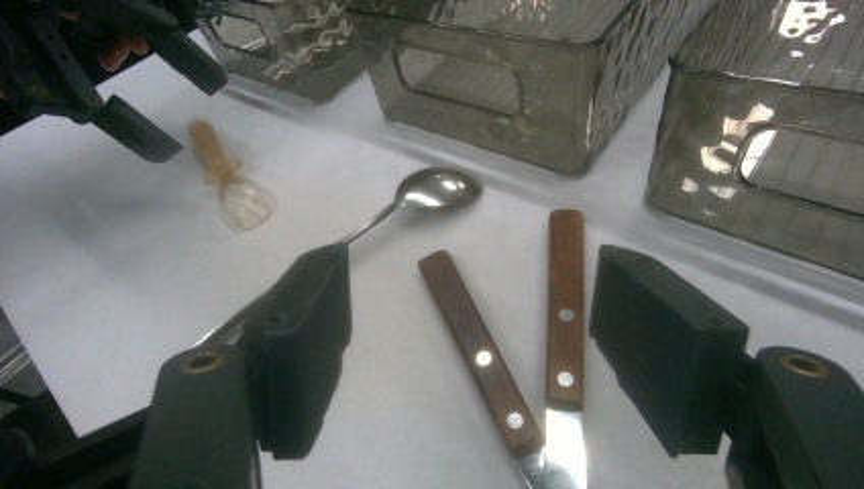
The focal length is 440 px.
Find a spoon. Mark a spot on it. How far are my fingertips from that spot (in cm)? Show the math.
Where the fingertips would meet: pixel (466, 270), depth ≈ 11.2 cm
Spoon: pixel (243, 206), depth ≈ 27.9 cm
Forward = object depth − fingertip depth = 27.9 − 11.2 = 16.7 cm
Right of the fingertips ≈ -12.8 cm
Down from the fingertips ≈ -3.0 cm
Total distance = √(forward² + right² + down²) = √(16.7² + (-12.8)² + (-3.0)²) = 21.3 cm
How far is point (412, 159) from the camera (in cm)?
27.8
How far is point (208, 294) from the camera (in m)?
0.239
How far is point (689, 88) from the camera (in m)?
0.165
